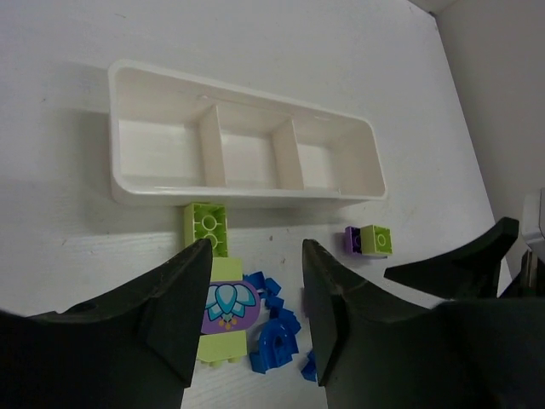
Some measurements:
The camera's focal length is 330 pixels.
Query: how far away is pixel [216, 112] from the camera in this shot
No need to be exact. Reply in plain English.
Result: Roughly 285 mm.
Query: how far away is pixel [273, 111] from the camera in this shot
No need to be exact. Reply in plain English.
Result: Roughly 321 mm.
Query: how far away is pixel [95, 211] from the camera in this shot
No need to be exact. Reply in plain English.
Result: Roughly 250 mm.
